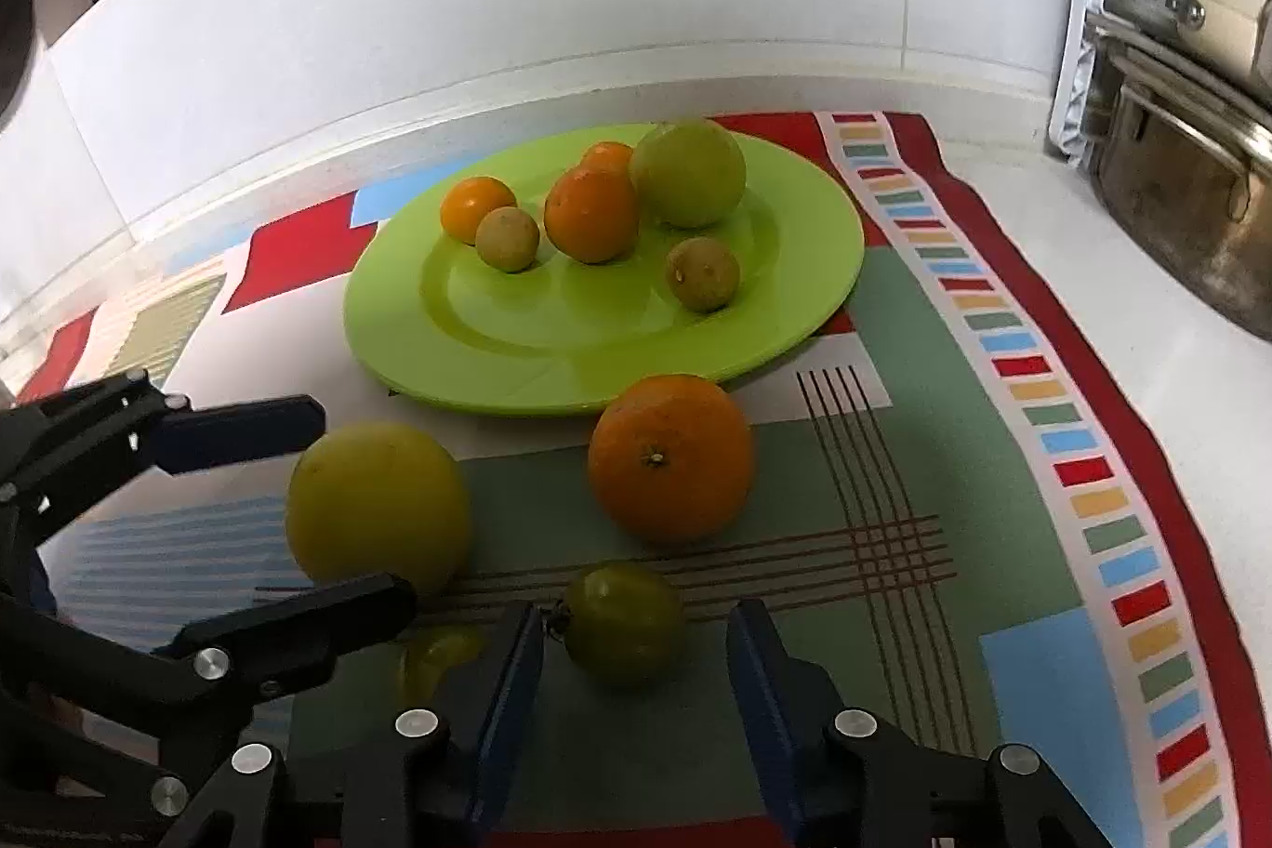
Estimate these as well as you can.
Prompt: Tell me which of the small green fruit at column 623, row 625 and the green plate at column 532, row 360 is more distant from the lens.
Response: green plate

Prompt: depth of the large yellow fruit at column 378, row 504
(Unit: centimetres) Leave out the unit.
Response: 12

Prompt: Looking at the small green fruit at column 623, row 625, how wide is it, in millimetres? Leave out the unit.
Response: 27

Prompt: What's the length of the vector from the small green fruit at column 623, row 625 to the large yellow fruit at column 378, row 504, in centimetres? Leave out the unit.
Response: 6

